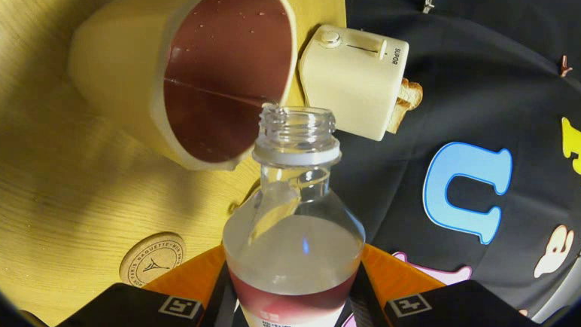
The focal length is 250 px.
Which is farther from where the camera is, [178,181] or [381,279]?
[178,181]

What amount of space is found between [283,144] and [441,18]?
3.484 ft

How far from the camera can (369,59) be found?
302 millimetres

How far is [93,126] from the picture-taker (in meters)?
0.124

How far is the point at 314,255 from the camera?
3.55 inches

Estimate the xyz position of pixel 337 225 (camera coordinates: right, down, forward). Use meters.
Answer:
(0.019, 0.030, 0.098)

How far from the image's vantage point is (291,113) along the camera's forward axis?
85mm

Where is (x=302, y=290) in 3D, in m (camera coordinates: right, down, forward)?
(0.005, 0.060, 0.089)

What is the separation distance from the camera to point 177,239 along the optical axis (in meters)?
0.247

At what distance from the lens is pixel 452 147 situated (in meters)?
0.611

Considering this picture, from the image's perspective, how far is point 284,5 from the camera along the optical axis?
0.238ft

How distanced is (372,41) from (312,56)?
9.5 cm

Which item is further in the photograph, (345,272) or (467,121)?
(467,121)

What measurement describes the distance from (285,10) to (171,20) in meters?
0.051

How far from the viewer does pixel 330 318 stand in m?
0.109

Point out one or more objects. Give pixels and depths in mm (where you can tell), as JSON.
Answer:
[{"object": "clear bottle", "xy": [294, 235]}, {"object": "cream cup", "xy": [185, 77]}, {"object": "round cork coaster", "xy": [153, 259], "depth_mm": 212}, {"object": "cream toaster", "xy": [354, 81], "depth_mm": 319}]

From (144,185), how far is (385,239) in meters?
0.583

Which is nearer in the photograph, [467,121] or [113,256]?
[113,256]
